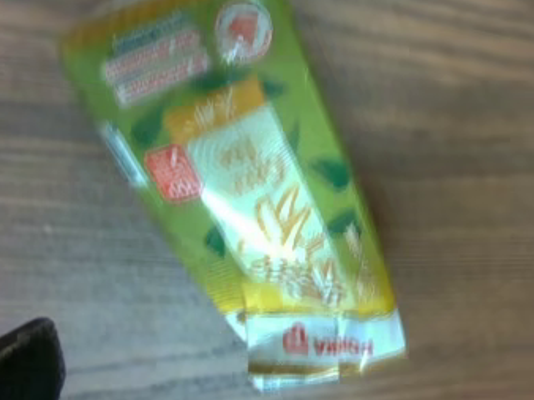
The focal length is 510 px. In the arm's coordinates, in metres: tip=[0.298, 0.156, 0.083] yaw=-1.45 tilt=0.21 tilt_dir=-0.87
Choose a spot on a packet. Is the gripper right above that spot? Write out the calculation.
Packet: at (184, 59)
Spot straight below the gripper: (271, 228)
Offset right in the image ≈ -0.021 m
Offset up in the image ≈ 0.047 m
Image right, in the arm's axes = (cos(yaw), sin(yaw)) = (cos(-1.45), sin(-1.45)) = (0.121, -0.993)
Image up, in the arm's axes = (-sin(yaw), cos(yaw)) = (0.993, 0.121)
Move = offset right * image right + offset up * image up = -0.021 * (0.121, -0.993) + 0.047 * (0.993, 0.121) = (0.044, 0.027) m
New position = tip + move = (0.298, 0.156) + (0.044, 0.027) = (0.342, 0.183) m
Length of the move = sqrt(0.044^2 + 0.027^2) = 0.052 m
Lined up (within 0.02 m)? 0.052 >= 0.02, so no
